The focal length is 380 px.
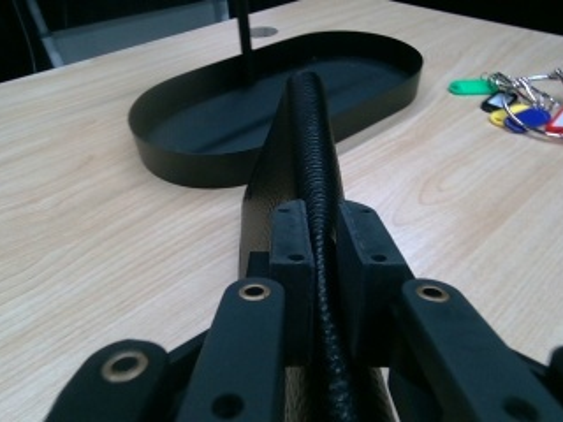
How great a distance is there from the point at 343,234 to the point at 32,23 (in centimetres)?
176.7

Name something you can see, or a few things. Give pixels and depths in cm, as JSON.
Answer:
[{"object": "black leather case", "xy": [310, 157], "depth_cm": 14.6}, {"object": "black tray", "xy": [201, 162], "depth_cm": 26.9}]

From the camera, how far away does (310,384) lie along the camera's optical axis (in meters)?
0.082

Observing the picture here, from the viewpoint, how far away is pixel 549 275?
213 mm

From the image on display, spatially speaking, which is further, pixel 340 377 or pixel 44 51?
pixel 44 51

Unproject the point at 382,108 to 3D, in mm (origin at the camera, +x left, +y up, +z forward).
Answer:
(-89, 91, 337)

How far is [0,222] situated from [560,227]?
374 mm

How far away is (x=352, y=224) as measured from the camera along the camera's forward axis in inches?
3.67

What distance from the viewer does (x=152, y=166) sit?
295 mm

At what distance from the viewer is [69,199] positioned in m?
0.281

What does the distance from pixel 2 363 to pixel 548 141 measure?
0.401 m

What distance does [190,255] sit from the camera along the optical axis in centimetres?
23.6

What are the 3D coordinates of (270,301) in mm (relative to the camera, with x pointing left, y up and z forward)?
(2, -17, 70)

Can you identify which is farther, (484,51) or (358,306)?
(484,51)

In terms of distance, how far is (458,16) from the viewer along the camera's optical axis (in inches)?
22.26

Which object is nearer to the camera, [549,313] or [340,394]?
[340,394]

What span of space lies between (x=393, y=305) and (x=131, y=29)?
183.7 cm

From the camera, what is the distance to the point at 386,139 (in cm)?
32.3
